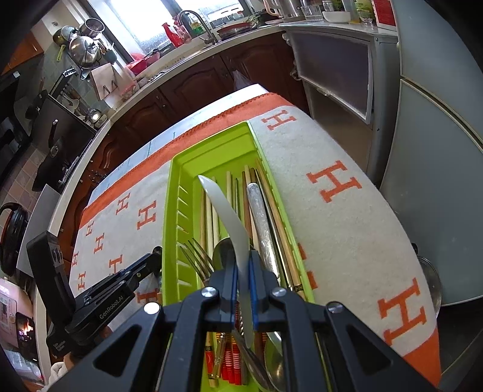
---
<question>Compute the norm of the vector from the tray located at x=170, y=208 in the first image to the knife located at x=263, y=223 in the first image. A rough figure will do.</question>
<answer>Approximately 0.10m.</answer>
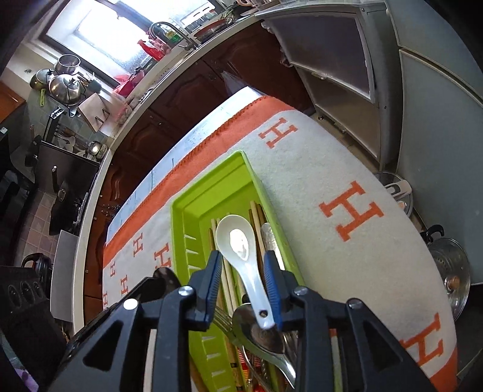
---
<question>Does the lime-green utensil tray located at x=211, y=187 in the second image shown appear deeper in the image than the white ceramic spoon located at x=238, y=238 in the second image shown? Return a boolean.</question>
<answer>True</answer>
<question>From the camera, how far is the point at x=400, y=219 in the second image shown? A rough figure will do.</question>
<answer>Looks like 0.12m.</answer>
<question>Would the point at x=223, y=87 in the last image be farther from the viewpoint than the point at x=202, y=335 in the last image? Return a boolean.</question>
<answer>True</answer>
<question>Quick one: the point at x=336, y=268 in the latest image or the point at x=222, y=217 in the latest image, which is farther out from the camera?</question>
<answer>The farther one is the point at x=222, y=217 in the latest image.</answer>
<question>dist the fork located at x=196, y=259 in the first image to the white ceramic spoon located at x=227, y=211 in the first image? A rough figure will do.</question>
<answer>~0.10m</answer>
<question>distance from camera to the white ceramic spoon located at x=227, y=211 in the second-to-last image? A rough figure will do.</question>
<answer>Its depth is about 0.11m.</answer>
